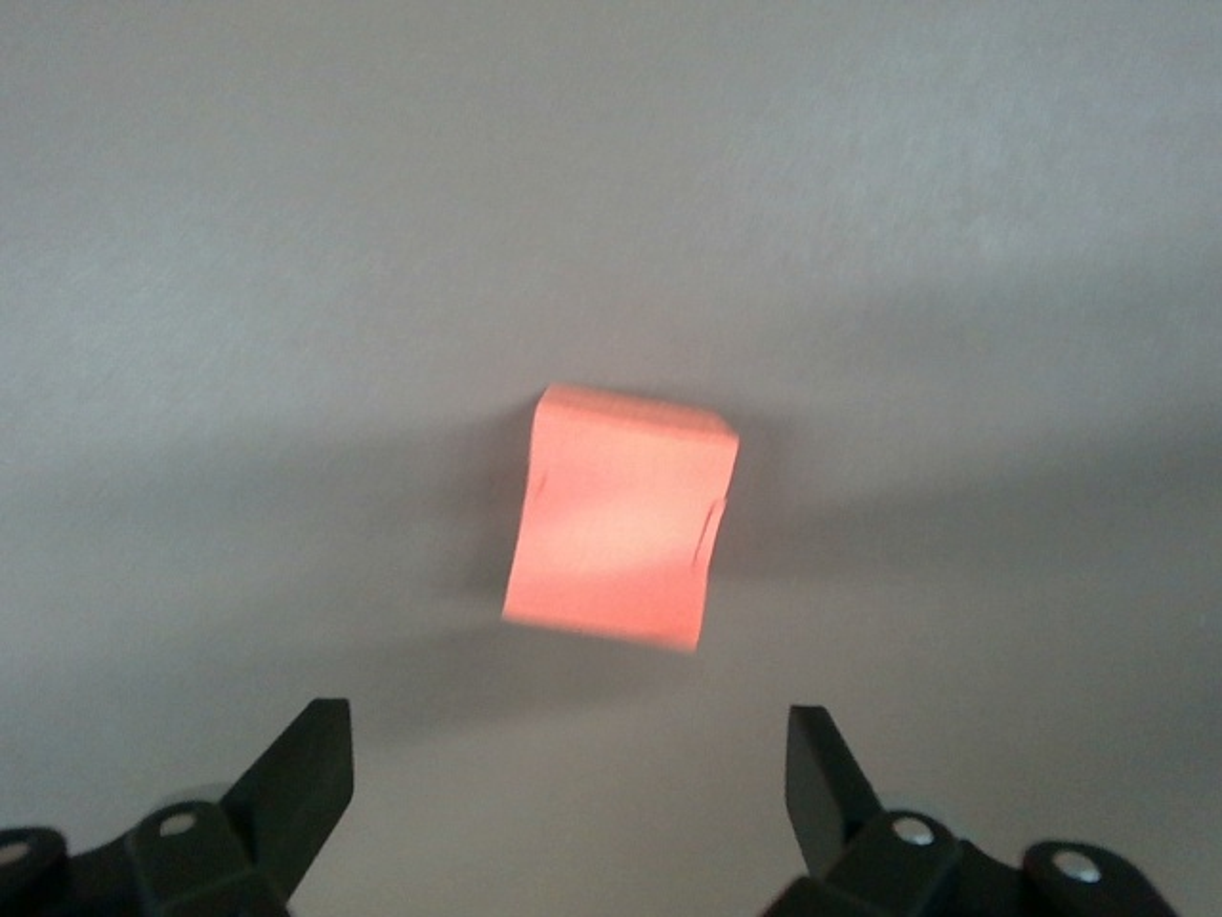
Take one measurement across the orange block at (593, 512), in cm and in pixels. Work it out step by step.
Real size ≈ 5.3 cm
Opposite edges: (526, 501), (714, 532)
Size in pixels = √((714 - 526)² + (532 - 501)²) = 191 px
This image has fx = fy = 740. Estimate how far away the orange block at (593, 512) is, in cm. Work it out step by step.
Depth = focal length × real size / size in pixels = 740 × 5.3 / 191 = 20.5 cm
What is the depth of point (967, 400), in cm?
25.7
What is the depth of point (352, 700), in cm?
27.9
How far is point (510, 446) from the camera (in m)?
0.26
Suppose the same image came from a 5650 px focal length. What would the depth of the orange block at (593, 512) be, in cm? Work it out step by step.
Depth = focal length × real size / size in pixels = 5650 × 5.3 / 191 = 156.8 cm
